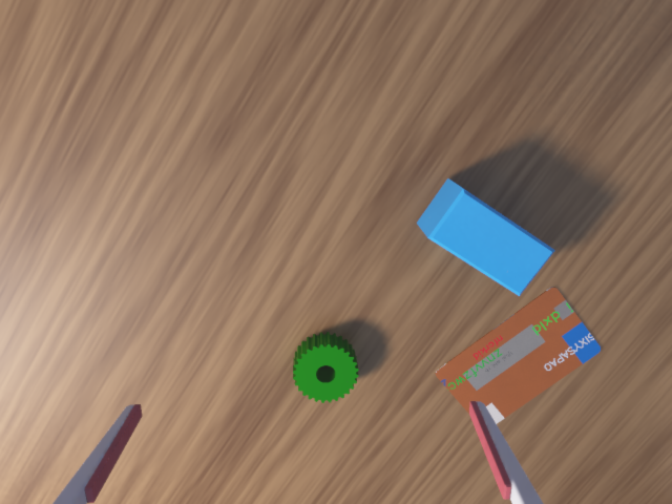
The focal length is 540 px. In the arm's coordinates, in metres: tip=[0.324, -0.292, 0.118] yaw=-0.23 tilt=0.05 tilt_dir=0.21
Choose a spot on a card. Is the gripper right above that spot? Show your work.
Card: at (520, 356)
Spot straight below the gripper: (307, 273)
Error right in the picture ≈ 0.125 m
Error up in the picture ≈ -0.055 m
Picture right, in the arm's axes = (cos(yaw), sin(yaw)) = (cos(-0.23), sin(-0.23)) = (0.974, -0.228)
Picture up, in the arm's axes = (-sin(yaw), cos(yaw)) = (0.228, 0.974)
Move = error right × picture right + error up × picture up = 0.125 × (0.974, -0.228) + (-0.055) × (0.228, 0.974) = (0.109, -0.082) m
Target = tip + move = (0.324, -0.292) + (0.109, -0.082) = (0.433, -0.374) m
Distance to move = √(0.109² + (-0.082)²) = 0.136 m
Lined up (within 0.02 m)? 0.136 ≥ 0.02, so no
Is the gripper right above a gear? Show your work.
Gear: at (329, 377)
Spot straight below the gripper: (307, 273)
Error right in the picture ≈ 0.012 m
Error up in the picture ≈ -0.059 m
Picture right, in the arm's axes = (cos(yaw), sin(yaw)) = (cos(-0.23), sin(-0.23)) = (0.974, -0.228)
Picture up, in the arm's axes = (-sin(yaw), cos(yaw)) = (0.228, 0.974)
Move = error right × picture right + error up × picture up = 0.012 × (0.974, -0.228) + (-0.059) × (0.228, 0.974) = (-0.002, -0.060) m
Target = tip + move = (0.324, -0.292) + (-0.002, -0.060) = (0.322, -0.352) m
Distance to move = √((-0.002)² + (-0.060)²) = 0.060 m
Lined up (within 0.02 m)? 0.060 ≥ 0.02, so no
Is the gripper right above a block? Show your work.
Block: at (483, 237)
Spot straight below the gripper: (307, 273)
Error right in the picture ≈ 0.087 m
Error up in the picture ≈ 0.028 m
Picture right, in the arm's axes = (cos(yaw), sin(yaw)) = (cos(-0.23), sin(-0.23)) = (0.974, -0.228)
Picture up, in the arm's axes = (-sin(yaw), cos(yaw)) = (0.228, 0.974)
Move = error right × picture right + error up × picture up = 0.087 × (0.974, -0.228) + 0.028 × (0.228, 0.974) = (0.091, 0.007) m
Target = tip + move = (0.324, -0.292) + (0.091, 0.007) = (0.415, -0.285) m
Distance to move = √(0.091² + 0.007²) = 0.091 m
Lined up (within 0.02 m)? 0.091 ≥ 0.02, so no
